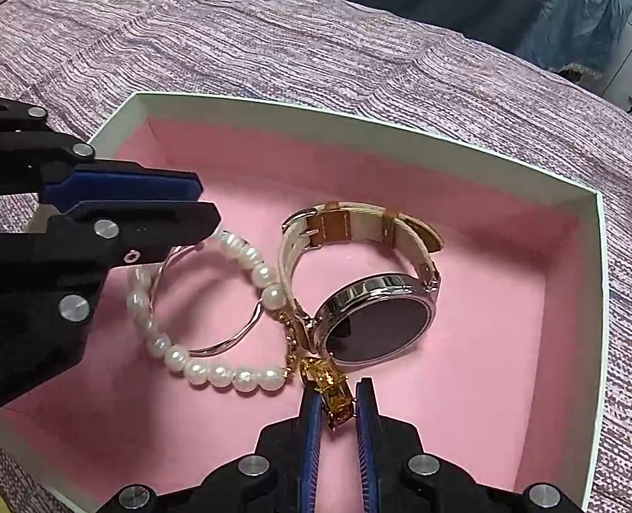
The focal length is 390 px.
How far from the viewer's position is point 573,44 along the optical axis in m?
0.58

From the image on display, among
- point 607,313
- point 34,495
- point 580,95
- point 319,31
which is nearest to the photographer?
point 607,313

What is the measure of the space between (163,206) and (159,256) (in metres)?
0.02

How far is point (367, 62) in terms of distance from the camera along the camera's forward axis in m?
0.23

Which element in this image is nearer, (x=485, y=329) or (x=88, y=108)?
(x=485, y=329)

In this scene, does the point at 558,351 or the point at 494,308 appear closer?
the point at 558,351

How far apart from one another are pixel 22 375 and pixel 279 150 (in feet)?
0.42

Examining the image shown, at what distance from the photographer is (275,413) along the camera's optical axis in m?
0.13

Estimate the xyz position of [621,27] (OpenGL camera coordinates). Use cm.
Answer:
(68.1, 55.5, -57.5)

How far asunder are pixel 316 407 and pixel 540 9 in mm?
737

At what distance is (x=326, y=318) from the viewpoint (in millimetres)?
115

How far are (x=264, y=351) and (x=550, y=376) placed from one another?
0.10m

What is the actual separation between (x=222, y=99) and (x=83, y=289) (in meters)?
0.10

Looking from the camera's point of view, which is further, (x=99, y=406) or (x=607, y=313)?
(x=99, y=406)

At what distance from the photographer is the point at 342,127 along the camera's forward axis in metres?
0.14

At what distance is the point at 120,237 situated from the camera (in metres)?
0.10

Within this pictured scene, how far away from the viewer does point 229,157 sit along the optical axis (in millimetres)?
170

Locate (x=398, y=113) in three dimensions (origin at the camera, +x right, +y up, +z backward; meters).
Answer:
(0.045, 0.080, -0.204)

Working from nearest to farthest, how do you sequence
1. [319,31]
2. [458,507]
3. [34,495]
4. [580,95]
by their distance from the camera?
[458,507], [34,495], [580,95], [319,31]

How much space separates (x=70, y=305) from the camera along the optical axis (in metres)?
0.07

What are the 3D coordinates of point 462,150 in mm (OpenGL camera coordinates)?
(50, 38, -126)

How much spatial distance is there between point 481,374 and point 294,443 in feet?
0.26

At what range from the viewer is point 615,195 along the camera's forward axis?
17.2 centimetres
